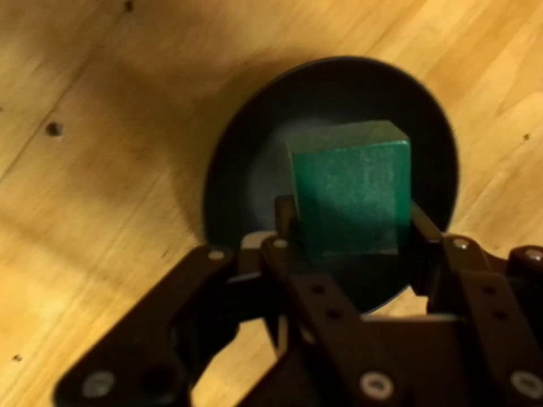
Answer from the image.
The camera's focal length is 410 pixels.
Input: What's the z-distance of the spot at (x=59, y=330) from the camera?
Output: Close to 30.4 cm.
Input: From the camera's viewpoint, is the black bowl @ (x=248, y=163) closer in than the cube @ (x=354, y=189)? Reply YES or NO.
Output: NO
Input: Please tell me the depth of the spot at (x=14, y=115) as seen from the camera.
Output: I'd estimate 27.0 cm.
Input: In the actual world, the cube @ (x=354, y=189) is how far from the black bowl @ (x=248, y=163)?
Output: ~14.3 cm
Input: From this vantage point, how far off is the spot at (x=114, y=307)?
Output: Depth: 30.9 cm.
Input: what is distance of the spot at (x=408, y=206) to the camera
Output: Its depth is about 14.5 cm.
